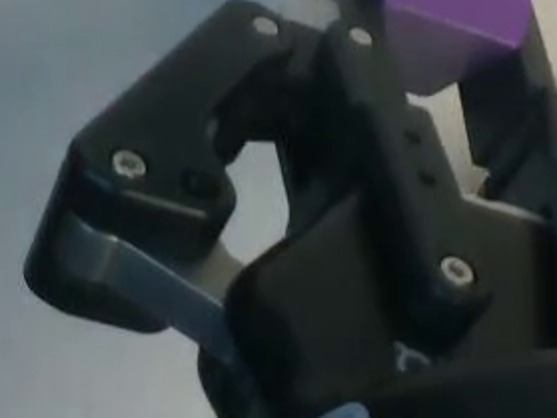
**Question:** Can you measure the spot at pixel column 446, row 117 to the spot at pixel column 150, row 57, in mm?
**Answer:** Approx. 88 mm

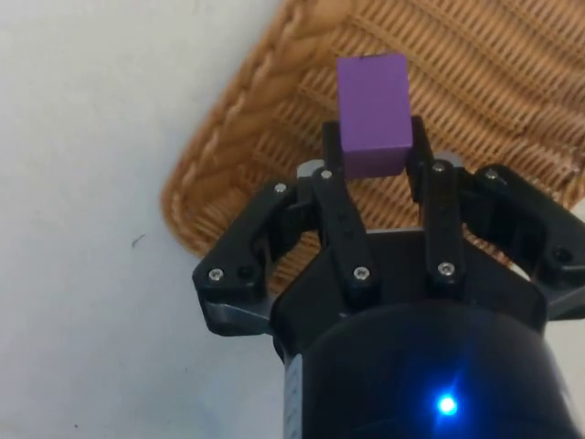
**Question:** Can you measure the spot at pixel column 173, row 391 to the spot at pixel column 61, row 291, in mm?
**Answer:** Approx. 128 mm

